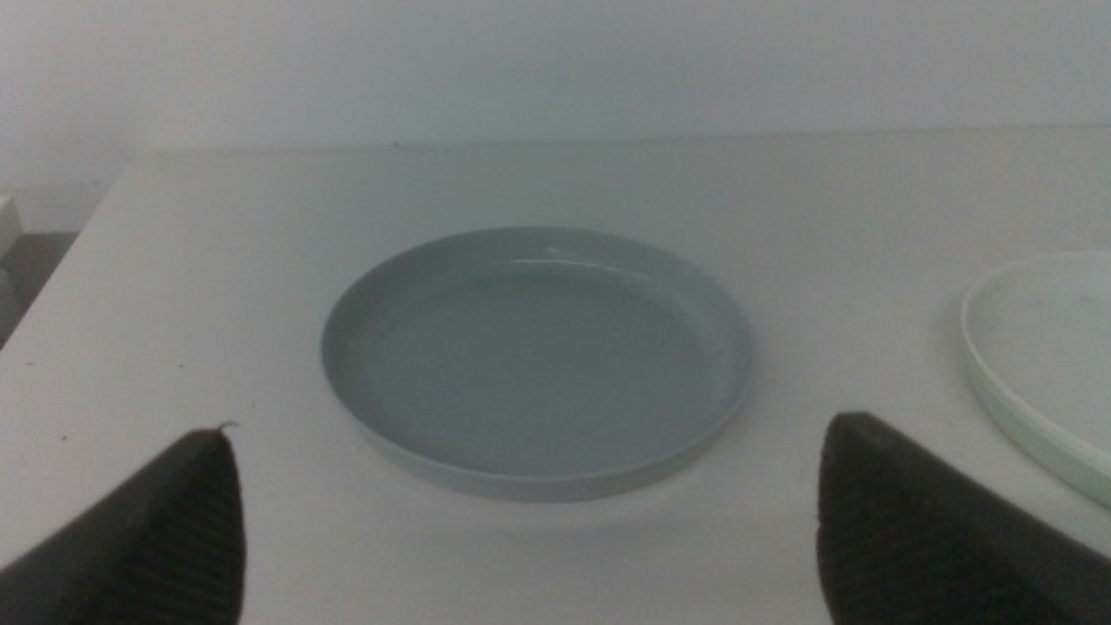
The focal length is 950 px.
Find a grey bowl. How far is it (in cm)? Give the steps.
Position in the image: (539, 351)
Endpoints: (325, 363), (749, 363)
Span in pixels = 749 - 325 = 424 px
Real span ≈ 18.0 cm
Depth = focal length * real span / span in pixels = 950 * 18.0 / 424 = 40.3 cm
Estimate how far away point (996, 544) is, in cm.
8.4
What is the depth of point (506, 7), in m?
0.588
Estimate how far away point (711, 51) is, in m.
0.612
